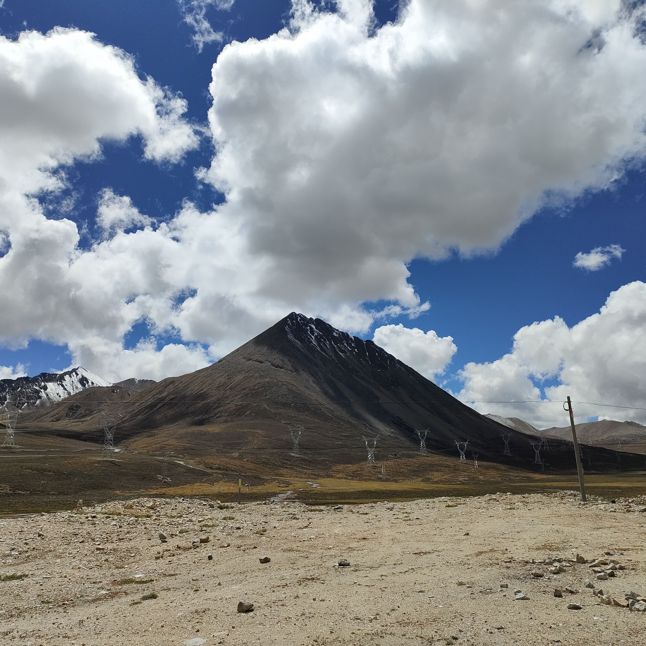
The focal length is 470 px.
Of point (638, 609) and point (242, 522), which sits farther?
point (242, 522)

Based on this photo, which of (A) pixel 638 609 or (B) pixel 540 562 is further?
(B) pixel 540 562

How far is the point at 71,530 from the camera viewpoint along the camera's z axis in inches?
1061

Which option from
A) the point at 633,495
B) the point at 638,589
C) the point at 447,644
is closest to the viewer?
the point at 447,644

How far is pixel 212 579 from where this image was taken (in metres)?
16.4

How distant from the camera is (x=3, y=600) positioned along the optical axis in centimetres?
1455

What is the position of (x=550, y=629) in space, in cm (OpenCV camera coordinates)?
(490, 660, 1016)

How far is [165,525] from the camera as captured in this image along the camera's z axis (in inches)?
1188

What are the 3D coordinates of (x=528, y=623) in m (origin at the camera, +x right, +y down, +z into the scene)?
(4.59, 6.72, 10.56)

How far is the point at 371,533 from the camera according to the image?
26.4 meters

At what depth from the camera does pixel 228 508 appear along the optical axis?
148 feet

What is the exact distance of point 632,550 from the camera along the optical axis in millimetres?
18281

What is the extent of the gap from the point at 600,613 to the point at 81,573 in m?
17.2

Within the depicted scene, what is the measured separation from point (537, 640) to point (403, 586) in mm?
5208

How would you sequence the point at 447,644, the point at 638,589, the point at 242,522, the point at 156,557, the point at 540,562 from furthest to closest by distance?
the point at 242,522
the point at 156,557
the point at 540,562
the point at 638,589
the point at 447,644

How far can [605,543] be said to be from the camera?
2008 centimetres

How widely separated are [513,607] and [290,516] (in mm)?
27584

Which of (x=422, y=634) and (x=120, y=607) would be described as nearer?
(x=422, y=634)

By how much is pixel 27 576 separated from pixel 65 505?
1743 inches

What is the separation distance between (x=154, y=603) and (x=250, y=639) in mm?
4727

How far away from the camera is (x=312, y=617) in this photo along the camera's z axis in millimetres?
11656

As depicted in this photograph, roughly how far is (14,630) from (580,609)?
1385 centimetres

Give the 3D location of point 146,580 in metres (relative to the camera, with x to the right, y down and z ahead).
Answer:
(-6.25, 9.10, 16.73)
